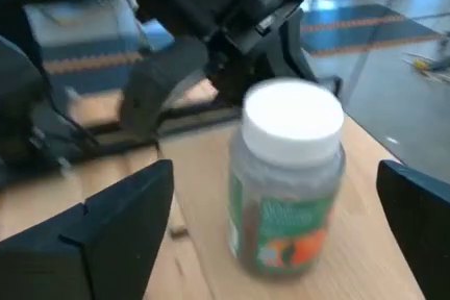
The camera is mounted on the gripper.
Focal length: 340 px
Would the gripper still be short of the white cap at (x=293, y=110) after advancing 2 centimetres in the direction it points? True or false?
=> True
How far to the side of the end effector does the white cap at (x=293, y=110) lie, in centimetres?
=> Right 1.1 centimetres
